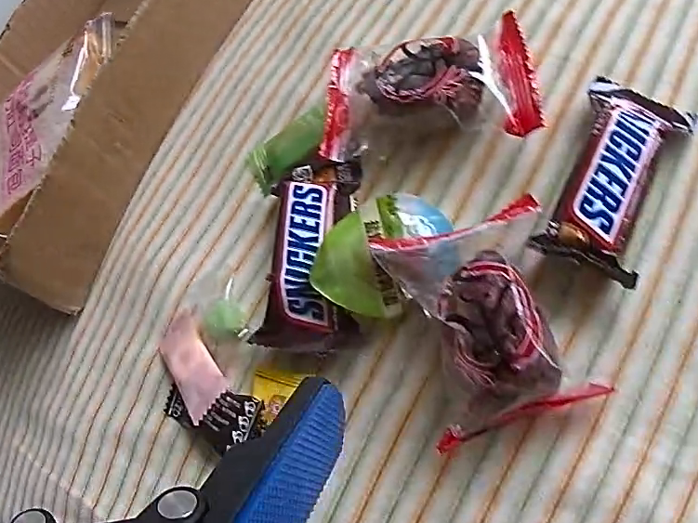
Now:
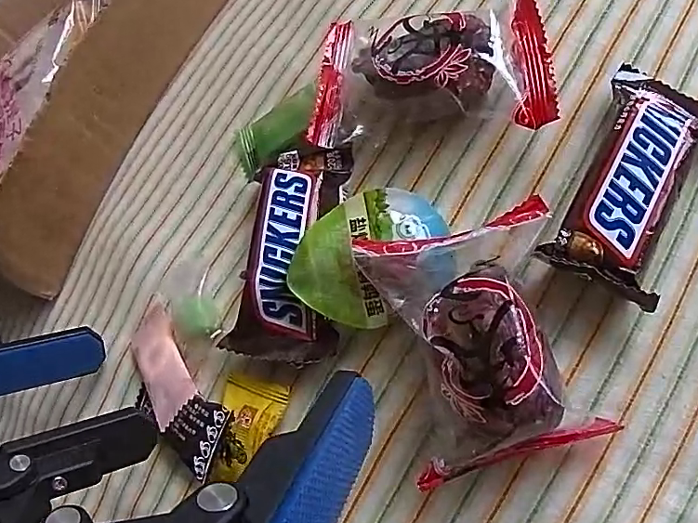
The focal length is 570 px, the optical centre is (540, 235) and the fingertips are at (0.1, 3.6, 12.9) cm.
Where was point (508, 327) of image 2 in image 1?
[510, 304]
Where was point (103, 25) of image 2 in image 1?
[121, 56]
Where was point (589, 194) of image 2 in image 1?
[574, 190]
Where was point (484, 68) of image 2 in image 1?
[476, 85]
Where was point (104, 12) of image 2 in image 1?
[122, 44]
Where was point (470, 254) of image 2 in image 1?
[473, 246]
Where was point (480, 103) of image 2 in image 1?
[473, 116]
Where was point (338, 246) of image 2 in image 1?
[356, 246]
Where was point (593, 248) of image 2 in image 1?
[579, 236]
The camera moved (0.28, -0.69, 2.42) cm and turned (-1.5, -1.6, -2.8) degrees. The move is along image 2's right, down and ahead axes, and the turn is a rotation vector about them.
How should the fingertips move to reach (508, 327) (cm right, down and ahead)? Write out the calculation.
Same point in image 1: (510, 304)
Lens distortion: small
Without the rotation = (510, 304) rotated by (1.5, 1.6, 2.8) degrees = (523, 288)
Parallax in y = 288 - 327 = -39 px
Pixels from centre = 288 - 235 = 53 px
Depth = (focal length · move down - pixels from centre · move ahead) / parallax = (570 · (-0.69) - 53 · 2.42) / (-39) = (-393.3 - 128.26) / (-39) = -521.56 / (-39) = 13.4 cm
Right of the camera = (x - centre x) · depth / focal length = (508 - 540) · 13.4 / 570 = -0.8 cm
Down from the camera = (y - centre y) · depth / focal length = (327 - 235) · 13.4 / 570 = 2.2 cm
From the fingertips = (right, down, depth) - fingertips = (-0.8, 2.2, 13.4) - (0.1, 3.6, 12.9) = (-0.9, -1.4, 0.5) cm
Would the fingertips close on that exact spot? maybe
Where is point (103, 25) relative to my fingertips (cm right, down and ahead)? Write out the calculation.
Same point in image 1: (121, 56)
Lens distortion: too large to triangulate
Depth ≈ 16.4 cm
Right of the camera ≈ -17.2 cm
Down from the camera ≈ -8.3 cm
From the fingertips = (right, down, depth) - fingertips = (-17.2, -8.3, 16.4) - (0.1, 3.6, 12.9) = (-17.3, -11.9, 3.5) cm
Would the fingertips close on that exact spot? no
